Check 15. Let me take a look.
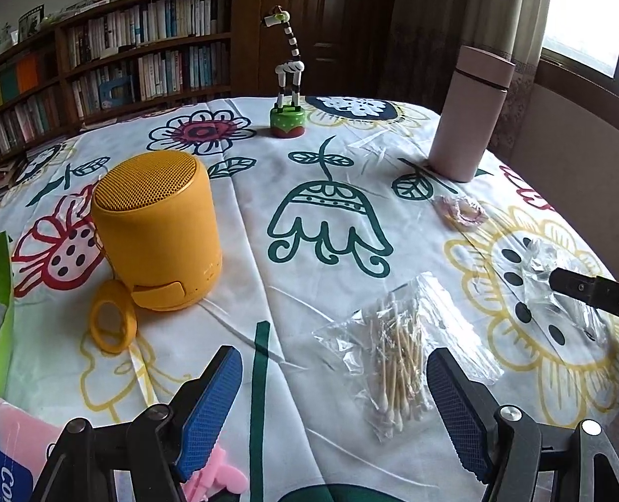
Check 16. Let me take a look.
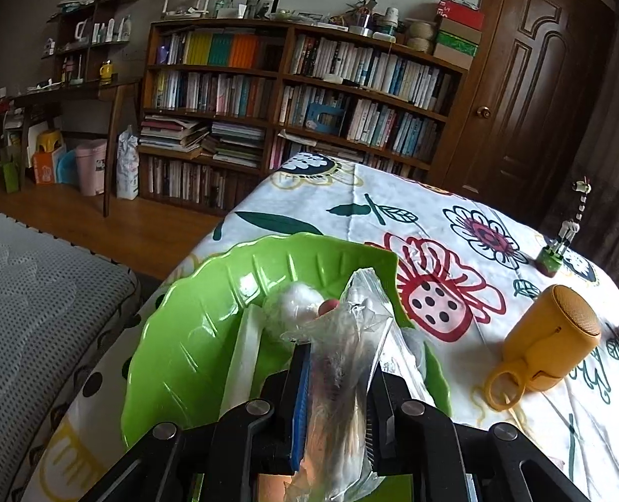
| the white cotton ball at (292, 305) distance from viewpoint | 0.194 m |
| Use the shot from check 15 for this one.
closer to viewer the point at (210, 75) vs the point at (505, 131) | The point at (505, 131) |
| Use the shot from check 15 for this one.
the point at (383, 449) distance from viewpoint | 0.128 m |
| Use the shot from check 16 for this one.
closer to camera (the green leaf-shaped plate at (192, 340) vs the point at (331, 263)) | The green leaf-shaped plate at (192, 340) |
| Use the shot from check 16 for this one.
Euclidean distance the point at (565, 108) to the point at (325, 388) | 1.995 m |
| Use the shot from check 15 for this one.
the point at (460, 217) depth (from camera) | 0.257 m |
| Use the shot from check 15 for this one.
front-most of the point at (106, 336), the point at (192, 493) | The point at (192, 493) |
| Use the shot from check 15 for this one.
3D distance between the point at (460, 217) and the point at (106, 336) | 0.298 m |
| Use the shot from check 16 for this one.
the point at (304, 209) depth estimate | 0.370 m |
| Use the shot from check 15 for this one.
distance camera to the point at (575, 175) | 0.784 m |
